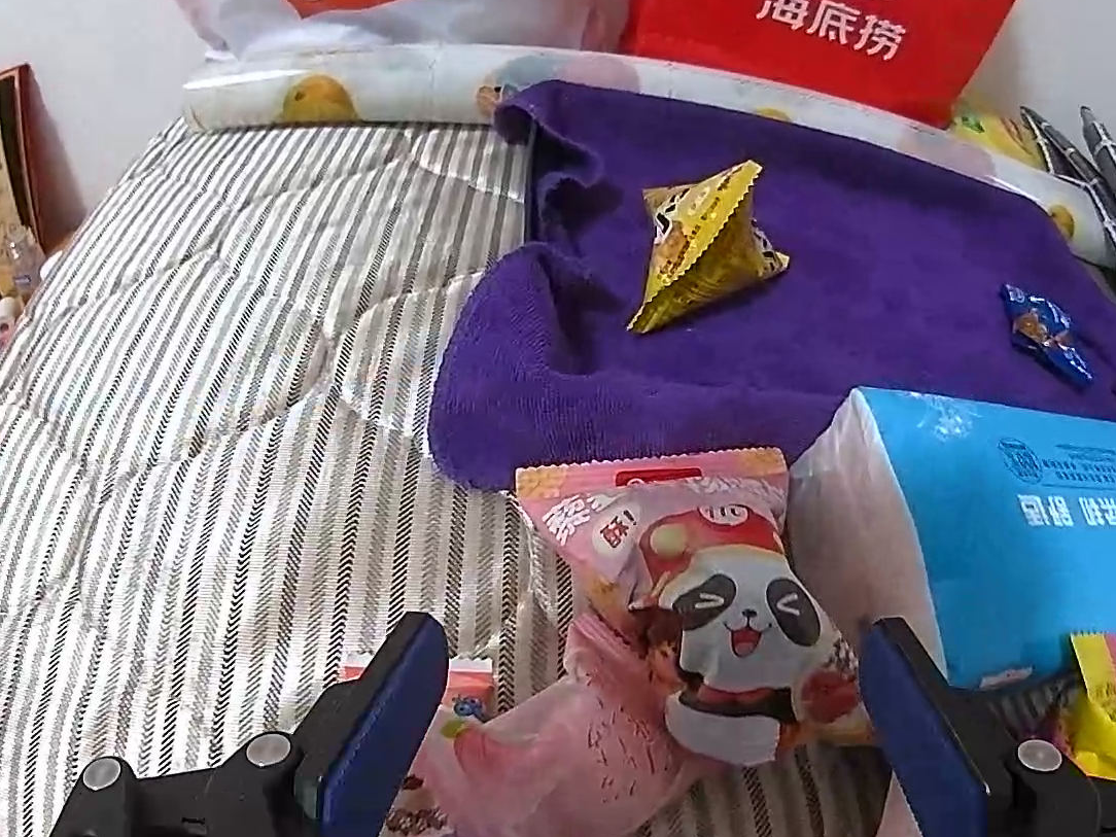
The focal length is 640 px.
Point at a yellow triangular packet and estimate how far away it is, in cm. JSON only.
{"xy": [702, 238], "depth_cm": 20.6}
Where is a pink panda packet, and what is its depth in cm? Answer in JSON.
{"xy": [725, 609], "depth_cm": 12.0}
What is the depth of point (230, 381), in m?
0.183
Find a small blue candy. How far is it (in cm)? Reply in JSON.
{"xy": [1048, 330], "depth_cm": 29.1}
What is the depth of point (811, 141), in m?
0.315
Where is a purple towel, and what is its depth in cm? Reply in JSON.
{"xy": [847, 249], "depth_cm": 30.0}
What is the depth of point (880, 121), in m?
0.326
